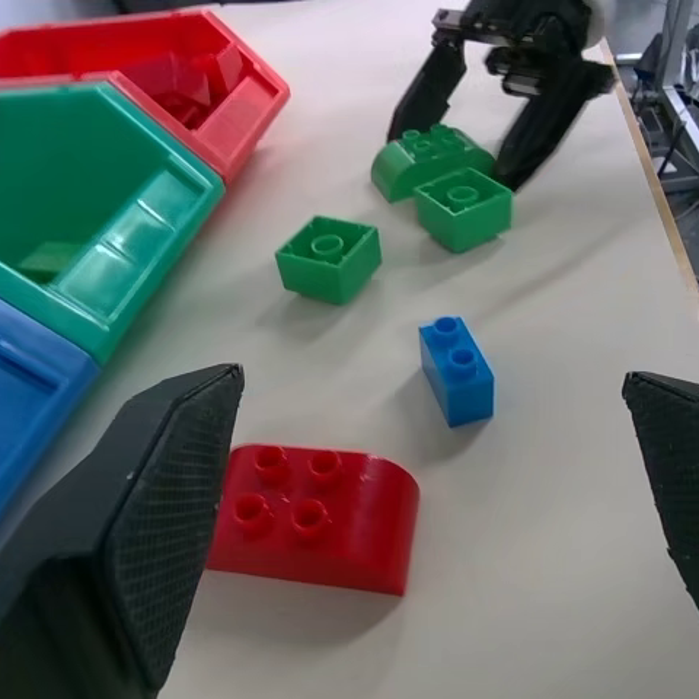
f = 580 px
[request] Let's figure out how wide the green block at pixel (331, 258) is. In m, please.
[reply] Something like 0.040 m.
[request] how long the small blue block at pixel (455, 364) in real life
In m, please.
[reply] My estimate is 0.035 m.
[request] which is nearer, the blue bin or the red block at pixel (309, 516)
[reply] The red block is nearer.
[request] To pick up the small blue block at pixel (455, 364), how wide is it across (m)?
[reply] 0.019 m wide.
